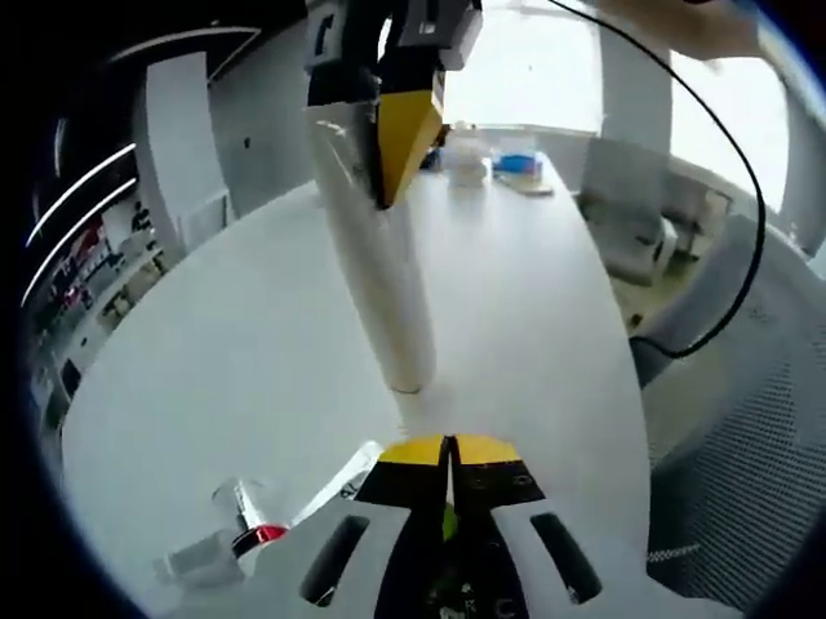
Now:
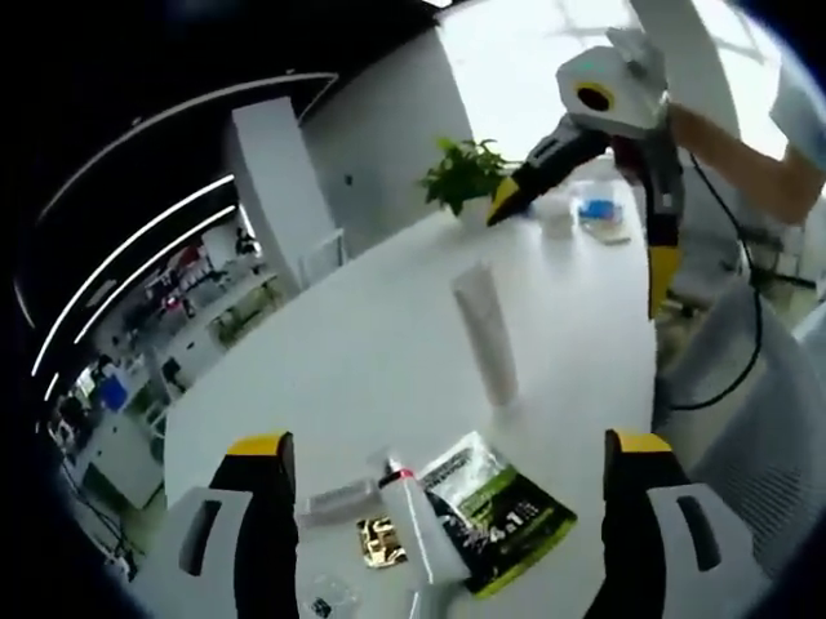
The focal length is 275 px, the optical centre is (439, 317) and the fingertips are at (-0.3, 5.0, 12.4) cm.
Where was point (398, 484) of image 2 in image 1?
[252, 555]
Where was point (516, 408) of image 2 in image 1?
[436, 392]
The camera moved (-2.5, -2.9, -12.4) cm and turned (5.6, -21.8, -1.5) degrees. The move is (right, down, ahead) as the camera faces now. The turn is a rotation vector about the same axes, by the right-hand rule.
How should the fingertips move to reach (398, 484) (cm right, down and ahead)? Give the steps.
Match in image 1: (252, 555)
Lens distortion: too large to triangulate
Depth by eye ≈ 22.8 cm
Right of the camera ≈ -4.0 cm
Down from the camera ≈ 16.1 cm
Offset = (right, down, depth) - fingertips = (-4.0, 16.1, 22.8) - (-0.3, 5.0, 12.4) = (-3.7, 11.1, 10.4) cm
Between the fingers? no
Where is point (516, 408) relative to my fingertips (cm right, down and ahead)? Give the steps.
Match in image 1: (436, 392)
Lens distortion: too large to triangulate
Depth by eye ≈ 31.0 cm
Right of the camera ≈ 9.3 cm
Down from the camera ≈ 10.9 cm
Offset = (right, down, depth) - fingertips = (9.3, 10.9, 31.0) - (-0.3, 5.0, 12.4) = (9.6, 5.9, 18.6) cm
Between the fingers? no
